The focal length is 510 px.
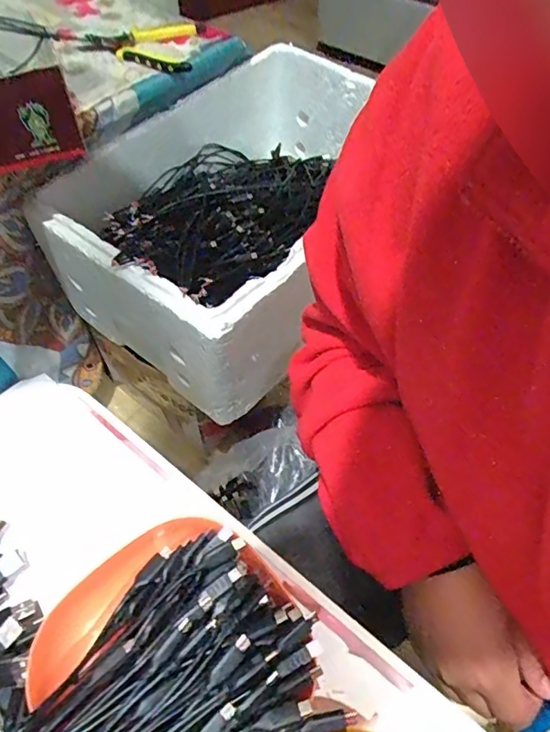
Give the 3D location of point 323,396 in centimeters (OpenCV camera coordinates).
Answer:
(3.9, 2.5, 41.2)

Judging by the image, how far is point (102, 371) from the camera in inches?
36.11

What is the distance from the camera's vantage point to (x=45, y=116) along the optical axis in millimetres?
522

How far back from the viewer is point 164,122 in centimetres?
73.8

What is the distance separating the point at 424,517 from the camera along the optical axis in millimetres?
331

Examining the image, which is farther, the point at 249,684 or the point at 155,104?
the point at 155,104

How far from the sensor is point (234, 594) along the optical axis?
0.290 meters

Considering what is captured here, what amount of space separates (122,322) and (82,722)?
493mm

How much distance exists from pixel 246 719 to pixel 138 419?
744mm

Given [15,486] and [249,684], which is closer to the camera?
[249,684]

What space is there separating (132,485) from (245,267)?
311 millimetres

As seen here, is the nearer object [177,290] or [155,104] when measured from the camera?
[177,290]

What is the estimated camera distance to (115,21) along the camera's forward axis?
74.8cm

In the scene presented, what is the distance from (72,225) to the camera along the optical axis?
59.5 cm

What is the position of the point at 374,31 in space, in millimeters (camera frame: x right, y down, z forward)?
(297, -1000, 1533)

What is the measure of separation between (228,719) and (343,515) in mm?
153

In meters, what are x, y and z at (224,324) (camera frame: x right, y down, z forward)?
(-0.054, -0.043, 0.541)

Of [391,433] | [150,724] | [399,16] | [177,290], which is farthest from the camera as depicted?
[399,16]

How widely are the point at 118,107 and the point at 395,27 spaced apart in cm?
128.4

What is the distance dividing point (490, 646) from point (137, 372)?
0.620 m

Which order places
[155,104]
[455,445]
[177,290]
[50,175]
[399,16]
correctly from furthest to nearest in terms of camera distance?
[399,16] > [155,104] > [50,175] > [177,290] > [455,445]

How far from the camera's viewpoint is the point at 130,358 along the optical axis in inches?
30.50

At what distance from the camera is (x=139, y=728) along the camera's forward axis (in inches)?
9.86
